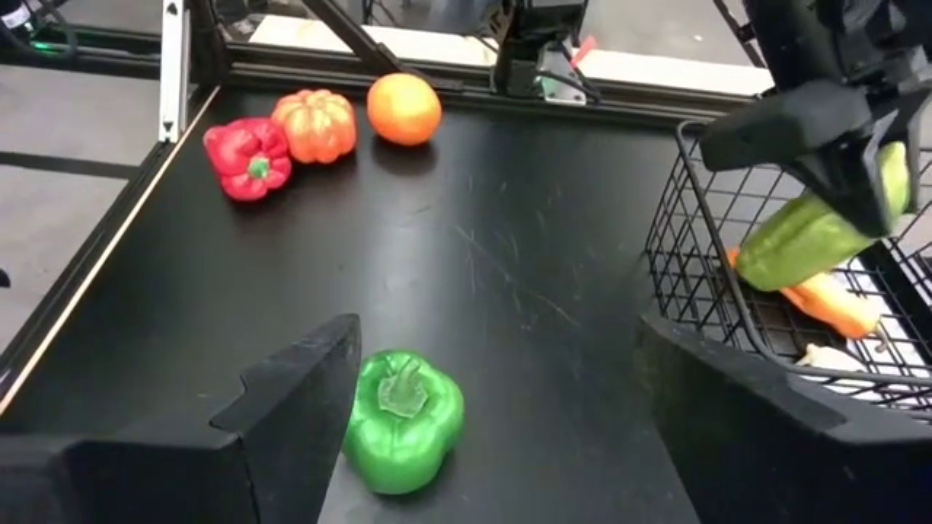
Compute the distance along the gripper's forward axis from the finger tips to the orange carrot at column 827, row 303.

Looks like 25.7 centimetres.

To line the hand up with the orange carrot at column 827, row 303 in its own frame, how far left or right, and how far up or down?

Move 29.2 centimetres right and 11.3 centimetres down.

